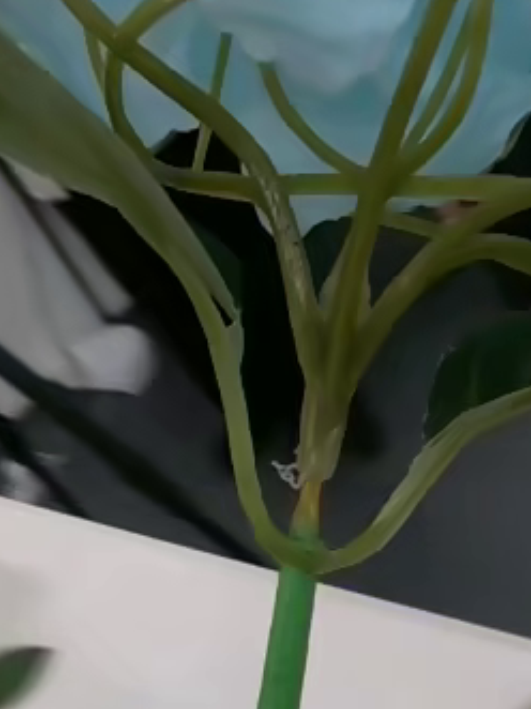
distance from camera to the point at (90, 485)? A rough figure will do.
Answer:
2.17 meters, roughly.
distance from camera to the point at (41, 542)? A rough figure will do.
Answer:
0.76 meters, roughly.
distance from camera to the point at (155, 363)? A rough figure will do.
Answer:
2.59 meters, roughly.
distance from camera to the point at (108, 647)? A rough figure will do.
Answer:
0.62 meters, roughly.
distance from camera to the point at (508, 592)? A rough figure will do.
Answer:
1.38 meters, roughly.
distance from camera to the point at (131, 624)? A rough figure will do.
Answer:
0.62 meters, roughly.
